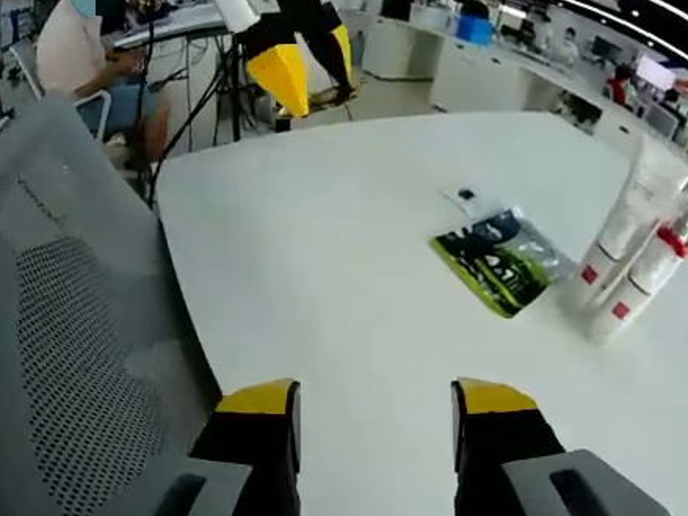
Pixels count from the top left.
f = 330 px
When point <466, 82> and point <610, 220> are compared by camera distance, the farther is point <466, 82>.
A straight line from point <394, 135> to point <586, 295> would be 392 mm long.
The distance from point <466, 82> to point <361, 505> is 3045 mm.
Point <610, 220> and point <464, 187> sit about 225 mm from each other.
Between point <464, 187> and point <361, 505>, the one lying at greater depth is point <464, 187>.
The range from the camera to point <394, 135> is 522 mm.
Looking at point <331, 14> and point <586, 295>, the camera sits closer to point <331, 14>.
